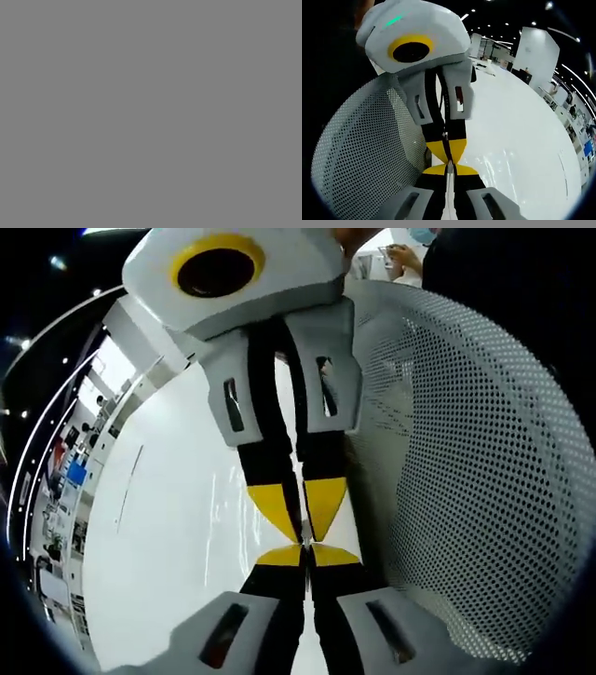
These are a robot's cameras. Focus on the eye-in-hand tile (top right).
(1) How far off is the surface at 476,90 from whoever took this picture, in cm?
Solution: 44.1
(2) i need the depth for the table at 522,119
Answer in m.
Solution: 0.339
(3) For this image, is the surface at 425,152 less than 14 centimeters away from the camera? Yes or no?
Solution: no
